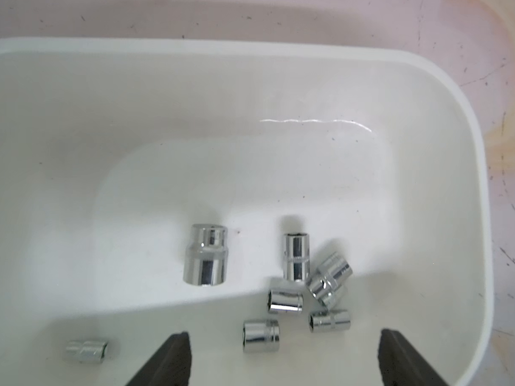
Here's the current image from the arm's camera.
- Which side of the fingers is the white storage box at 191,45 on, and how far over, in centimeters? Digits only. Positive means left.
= 3.7
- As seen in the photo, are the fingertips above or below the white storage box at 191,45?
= below
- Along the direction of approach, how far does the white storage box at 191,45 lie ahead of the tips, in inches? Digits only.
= 2.5
